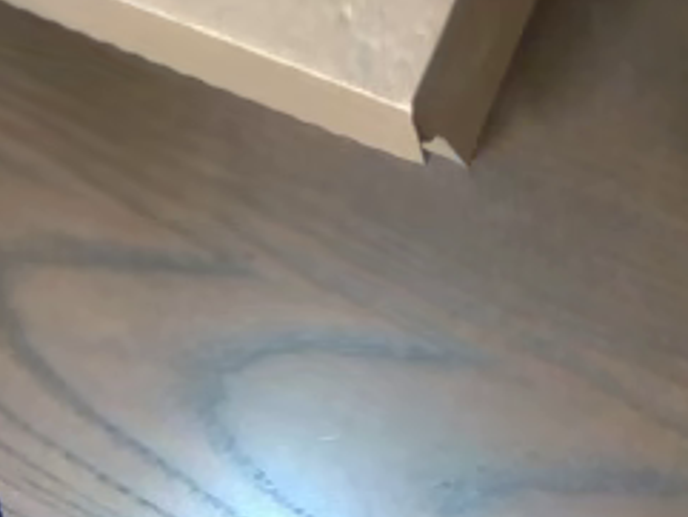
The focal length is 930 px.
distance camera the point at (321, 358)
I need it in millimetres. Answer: It's roughly 330 millimetres from the lens.
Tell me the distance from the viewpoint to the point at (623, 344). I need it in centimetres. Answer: The depth is 30.3 centimetres.
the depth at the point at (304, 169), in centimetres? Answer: 33.6 centimetres from the camera.
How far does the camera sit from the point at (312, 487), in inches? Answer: Looks like 12.9 inches.
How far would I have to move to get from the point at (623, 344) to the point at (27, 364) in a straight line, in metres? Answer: Looks like 0.217 metres.
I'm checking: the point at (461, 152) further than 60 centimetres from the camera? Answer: nope
